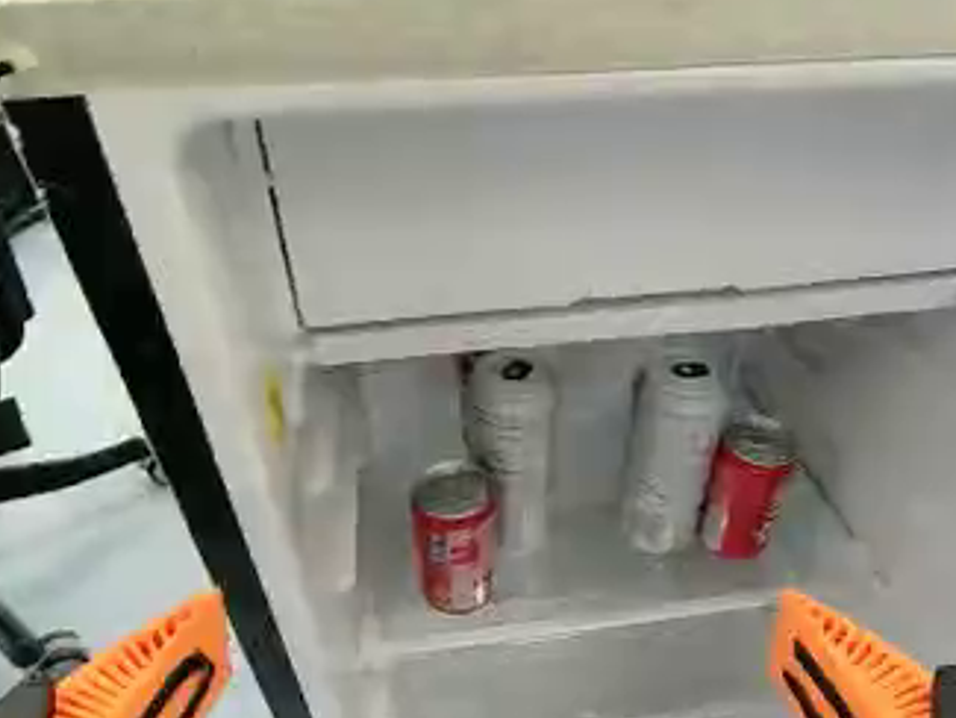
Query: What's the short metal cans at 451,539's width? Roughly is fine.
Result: 55 mm
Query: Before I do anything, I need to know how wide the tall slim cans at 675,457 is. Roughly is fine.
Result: 53 mm
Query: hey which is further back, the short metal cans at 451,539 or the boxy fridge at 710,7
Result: the short metal cans
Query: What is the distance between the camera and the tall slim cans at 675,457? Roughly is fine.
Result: 488 mm
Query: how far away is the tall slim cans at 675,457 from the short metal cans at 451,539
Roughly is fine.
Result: 165 mm
